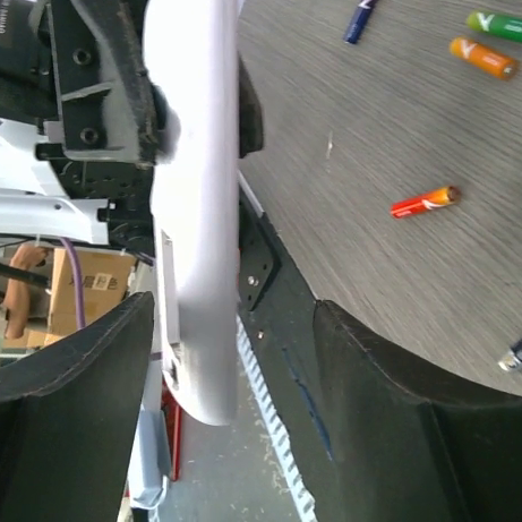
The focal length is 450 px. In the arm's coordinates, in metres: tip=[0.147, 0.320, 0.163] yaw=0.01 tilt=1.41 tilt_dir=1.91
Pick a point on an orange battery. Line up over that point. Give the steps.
Orange battery: pixel (496, 63)
Where the gripper would land: (232, 303)
Gap right in the picture ≈ 0.029 m
Gap up in the picture ≈ 0.132 m
Picture right, in the arm's axes = (cos(yaw), sin(yaw)) = (cos(0.01), sin(0.01)) = (1.000, 0.010)
Picture up, in the arm's axes = (-sin(yaw), cos(yaw)) = (-0.010, 1.000)
Move = gap right × picture right + gap up × picture up = 0.029 × (1.000, 0.010) + 0.132 × (-0.010, 1.000) = (0.028, 0.132) m
Target = tip + move = (0.147, 0.320) + (0.028, 0.132) = (0.175, 0.452) m
Length of the move = √(0.028² + 0.132²) = 0.135 m
Already lined up (within 0.02 m)? 0.135 ≥ 0.02, so no
